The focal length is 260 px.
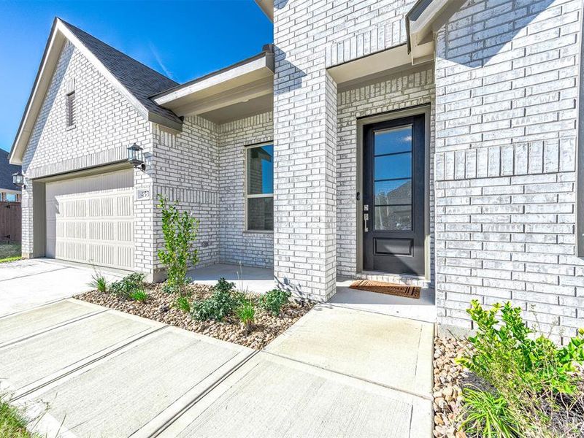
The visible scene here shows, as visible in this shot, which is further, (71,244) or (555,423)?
(71,244)

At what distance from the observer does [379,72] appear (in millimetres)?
3806

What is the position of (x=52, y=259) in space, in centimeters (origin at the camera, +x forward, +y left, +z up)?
(693, 668, -113)

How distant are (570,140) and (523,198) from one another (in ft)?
1.69

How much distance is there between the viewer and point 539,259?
85.9 inches

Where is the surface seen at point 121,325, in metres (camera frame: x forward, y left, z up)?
(2.81, 1.91, -1.20)

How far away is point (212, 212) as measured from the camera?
5.89 meters

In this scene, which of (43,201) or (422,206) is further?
(43,201)

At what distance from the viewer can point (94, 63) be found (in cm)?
543

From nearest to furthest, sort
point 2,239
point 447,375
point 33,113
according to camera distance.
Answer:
point 447,375
point 33,113
point 2,239

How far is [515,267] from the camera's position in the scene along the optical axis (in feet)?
7.43

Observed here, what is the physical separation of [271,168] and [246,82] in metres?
1.96

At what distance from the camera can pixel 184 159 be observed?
524 centimetres

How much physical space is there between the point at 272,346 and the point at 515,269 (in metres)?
2.25

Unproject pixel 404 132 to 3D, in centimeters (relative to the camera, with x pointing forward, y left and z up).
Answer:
(422, -182, 141)

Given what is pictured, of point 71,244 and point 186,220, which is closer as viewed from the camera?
point 186,220

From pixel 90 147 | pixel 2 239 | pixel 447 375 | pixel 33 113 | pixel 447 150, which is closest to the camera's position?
pixel 447 375

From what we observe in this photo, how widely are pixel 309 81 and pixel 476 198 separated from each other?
2.45 meters

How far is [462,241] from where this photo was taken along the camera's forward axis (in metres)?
2.46

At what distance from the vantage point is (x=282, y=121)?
12.0ft

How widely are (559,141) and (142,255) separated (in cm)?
579

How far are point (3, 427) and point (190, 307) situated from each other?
173cm

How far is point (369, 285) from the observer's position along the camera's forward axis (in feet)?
13.3
